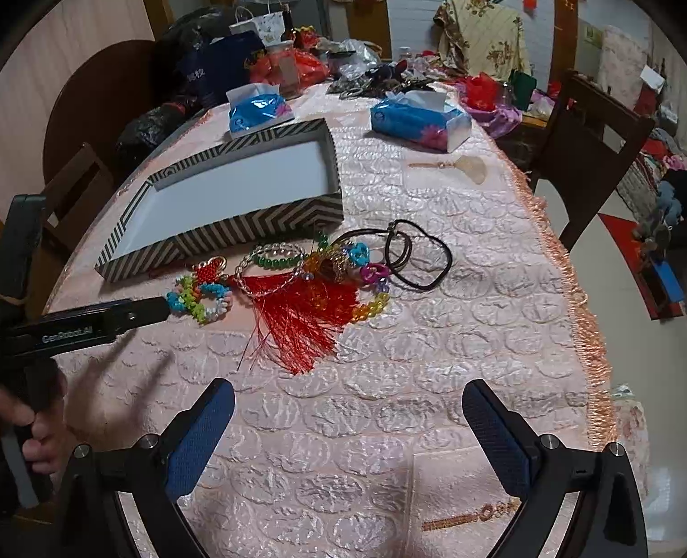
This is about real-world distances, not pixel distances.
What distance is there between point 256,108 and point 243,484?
0.591 m

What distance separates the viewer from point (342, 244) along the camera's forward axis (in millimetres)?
233

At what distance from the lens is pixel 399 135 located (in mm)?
376

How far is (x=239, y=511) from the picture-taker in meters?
0.127

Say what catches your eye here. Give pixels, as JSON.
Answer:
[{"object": "multicolored beaded bracelet", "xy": [202, 297]}]

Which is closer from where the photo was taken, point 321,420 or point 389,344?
point 321,420

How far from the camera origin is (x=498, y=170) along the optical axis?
0.309m

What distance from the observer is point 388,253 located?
0.779 ft

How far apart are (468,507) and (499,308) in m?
0.150

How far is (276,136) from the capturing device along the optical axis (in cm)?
39.3

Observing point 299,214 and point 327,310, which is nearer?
point 327,310

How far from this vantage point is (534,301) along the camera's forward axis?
0.195 meters

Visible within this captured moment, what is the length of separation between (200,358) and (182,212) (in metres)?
0.240

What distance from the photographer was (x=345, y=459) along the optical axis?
0.478ft

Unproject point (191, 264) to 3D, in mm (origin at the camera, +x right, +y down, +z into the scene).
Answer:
(-166, -19, 272)

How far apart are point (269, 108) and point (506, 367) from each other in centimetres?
57.4

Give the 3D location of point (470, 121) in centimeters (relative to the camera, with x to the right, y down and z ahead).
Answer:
(20.1, -25.6, 36.1)

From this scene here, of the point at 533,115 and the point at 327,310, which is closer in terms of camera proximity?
the point at 327,310
